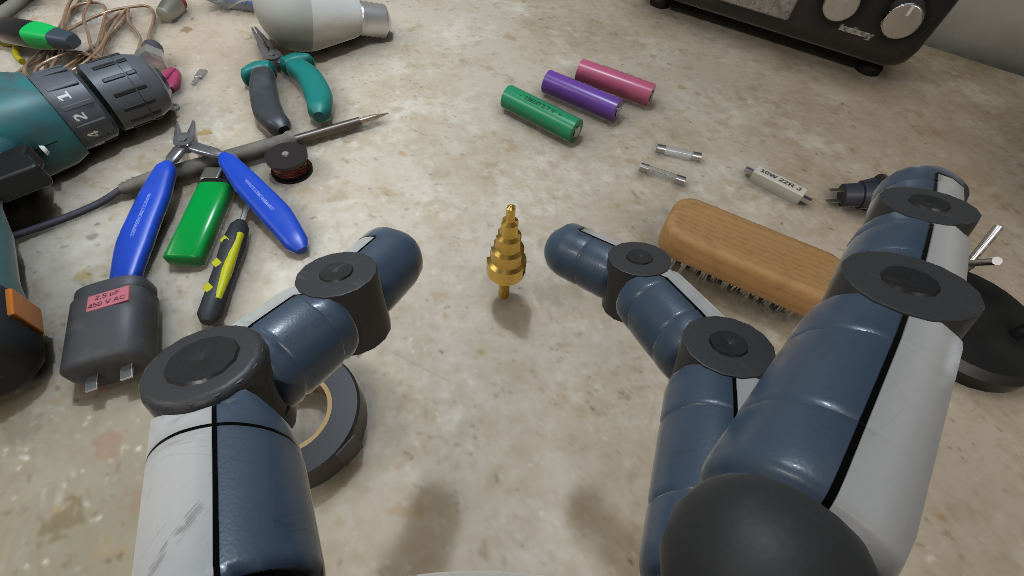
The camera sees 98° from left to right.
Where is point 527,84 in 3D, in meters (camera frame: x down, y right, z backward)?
(-0.170, 0.013, -0.376)

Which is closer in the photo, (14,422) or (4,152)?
(14,422)

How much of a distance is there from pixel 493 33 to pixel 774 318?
0.347 m

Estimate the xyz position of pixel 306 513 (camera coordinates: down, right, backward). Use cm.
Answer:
(3.5, -3.2, -7.0)

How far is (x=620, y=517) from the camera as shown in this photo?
190 mm

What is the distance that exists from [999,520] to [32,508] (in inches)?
16.05

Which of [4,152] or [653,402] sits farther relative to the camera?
[4,152]

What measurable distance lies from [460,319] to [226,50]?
0.330m

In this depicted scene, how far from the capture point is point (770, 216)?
0.303m

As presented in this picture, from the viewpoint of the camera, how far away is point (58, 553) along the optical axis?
6.73 inches

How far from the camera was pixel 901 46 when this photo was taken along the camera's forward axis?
384 millimetres

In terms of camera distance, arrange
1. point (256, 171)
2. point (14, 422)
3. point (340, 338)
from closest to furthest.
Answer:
point (340, 338) < point (14, 422) < point (256, 171)

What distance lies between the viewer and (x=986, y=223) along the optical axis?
312 millimetres

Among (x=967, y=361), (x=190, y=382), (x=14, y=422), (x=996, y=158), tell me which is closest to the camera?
(x=190, y=382)

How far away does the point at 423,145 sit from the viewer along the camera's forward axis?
12.68 inches

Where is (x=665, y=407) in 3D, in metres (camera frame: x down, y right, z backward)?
(0.023, 0.029, -0.085)

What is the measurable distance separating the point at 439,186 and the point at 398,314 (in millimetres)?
101

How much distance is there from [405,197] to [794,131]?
31.1cm

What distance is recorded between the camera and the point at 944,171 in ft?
0.332

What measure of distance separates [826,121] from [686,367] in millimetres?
394

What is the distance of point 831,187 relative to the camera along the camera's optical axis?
0.324 m

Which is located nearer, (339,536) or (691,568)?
(691,568)

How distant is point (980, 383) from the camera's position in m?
0.232
